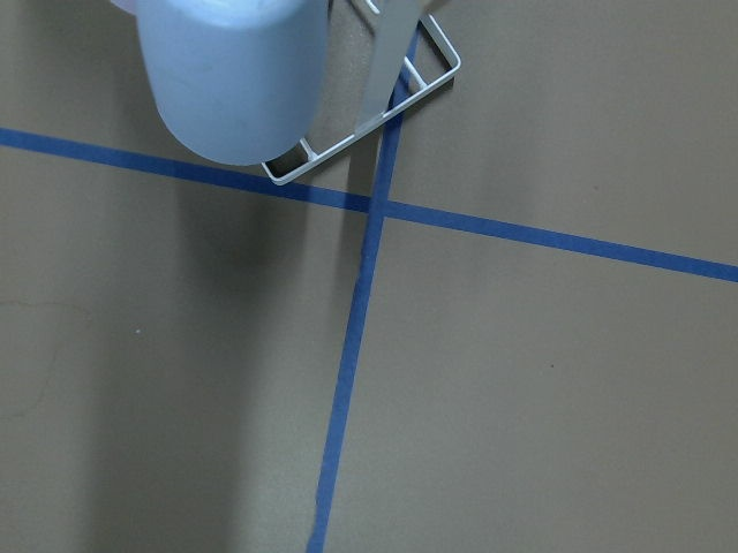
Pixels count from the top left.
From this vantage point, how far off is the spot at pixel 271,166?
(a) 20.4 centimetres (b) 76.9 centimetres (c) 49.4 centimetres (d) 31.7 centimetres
(d) 31.7 centimetres
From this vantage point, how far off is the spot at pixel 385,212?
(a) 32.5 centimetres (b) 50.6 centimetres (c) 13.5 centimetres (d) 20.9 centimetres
(a) 32.5 centimetres
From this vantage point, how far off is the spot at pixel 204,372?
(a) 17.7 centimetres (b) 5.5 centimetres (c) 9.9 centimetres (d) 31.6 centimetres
(d) 31.6 centimetres
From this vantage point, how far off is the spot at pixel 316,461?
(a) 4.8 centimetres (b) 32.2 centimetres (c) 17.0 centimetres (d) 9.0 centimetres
(b) 32.2 centimetres
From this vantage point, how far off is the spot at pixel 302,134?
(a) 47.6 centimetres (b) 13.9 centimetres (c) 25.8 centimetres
(c) 25.8 centimetres
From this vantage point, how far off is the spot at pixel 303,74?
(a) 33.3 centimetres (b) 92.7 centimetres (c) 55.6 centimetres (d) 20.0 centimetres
(d) 20.0 centimetres
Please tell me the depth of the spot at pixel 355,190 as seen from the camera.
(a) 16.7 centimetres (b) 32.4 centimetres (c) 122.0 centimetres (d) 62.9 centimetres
(b) 32.4 centimetres
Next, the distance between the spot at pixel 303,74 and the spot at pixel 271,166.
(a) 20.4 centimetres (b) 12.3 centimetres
(b) 12.3 centimetres
